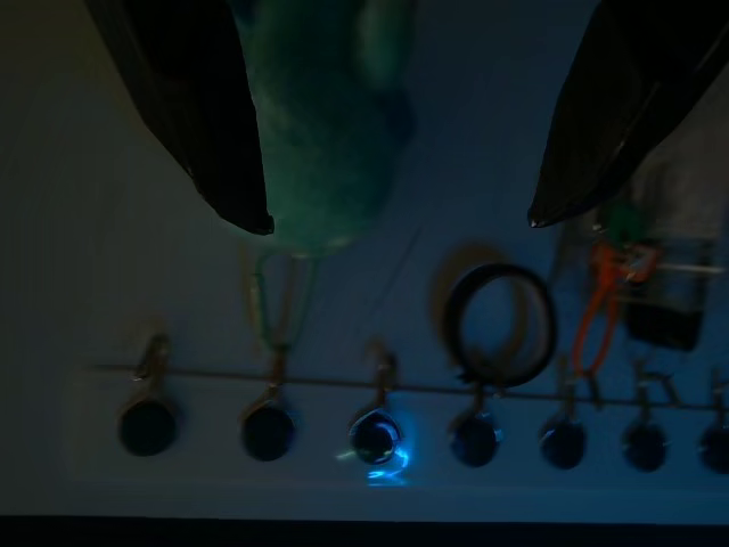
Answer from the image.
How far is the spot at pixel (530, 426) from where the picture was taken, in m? 0.213
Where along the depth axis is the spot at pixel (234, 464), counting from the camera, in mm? 188
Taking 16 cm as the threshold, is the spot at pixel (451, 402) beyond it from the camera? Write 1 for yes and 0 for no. 1
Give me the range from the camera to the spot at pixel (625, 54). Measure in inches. 2.9
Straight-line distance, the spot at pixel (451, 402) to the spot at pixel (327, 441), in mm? 58
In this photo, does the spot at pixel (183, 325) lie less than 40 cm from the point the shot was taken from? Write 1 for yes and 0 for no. 1
